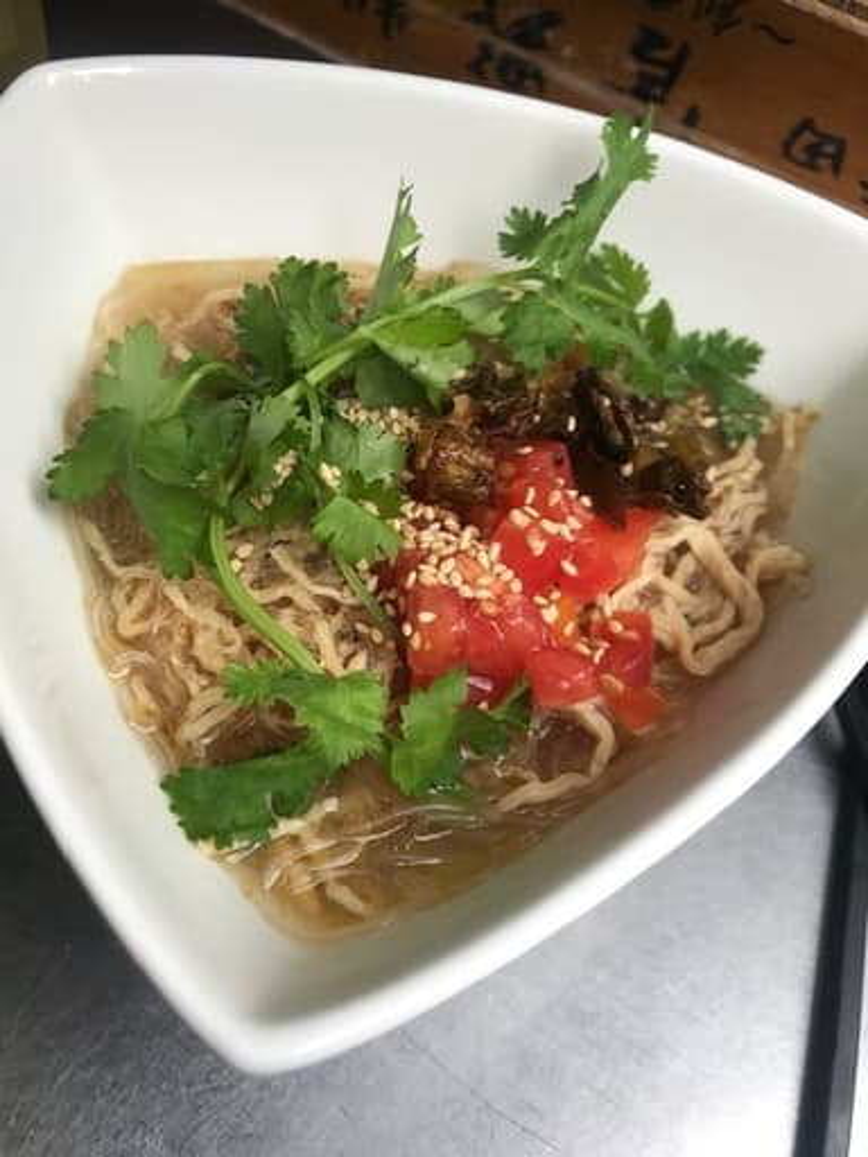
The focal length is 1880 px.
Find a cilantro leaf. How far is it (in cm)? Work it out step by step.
Position in the image: (245, 794)
Edges: (175, 814), (333, 769)
Span in pixels = √((333 − 175)² + (814 − 769)²) = 164 px
Actual span ≈ 2.9 cm
Distance = focal length × actual span / span in pixels = 1880 × 2.9 / 164 = 33.2 cm
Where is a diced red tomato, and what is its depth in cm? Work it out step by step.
Position in the image: (435, 631)
Edges: (428, 681), (437, 588)
Span in pixels = √((437 − 428)² + (681 − 588)²) = 93 px
Actual span ≈ 1.8 cm
Distance = focal length × actual span / span in pixels = 1880 × 1.8 / 93 = 36.4 cm
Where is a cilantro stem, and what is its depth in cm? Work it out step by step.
Position in the image: (252, 604)
Edges: (209, 520), (313, 672)
Span in pixels = √((313 − 209)² + (672 − 520)²) = 184 px
Actual span ≈ 3.4 cm
Distance = focal length × actual span / span in pixels = 1880 × 3.4 / 184 = 34.7 cm
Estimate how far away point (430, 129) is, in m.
0.412
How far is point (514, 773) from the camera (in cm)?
36.9
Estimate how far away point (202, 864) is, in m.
0.334
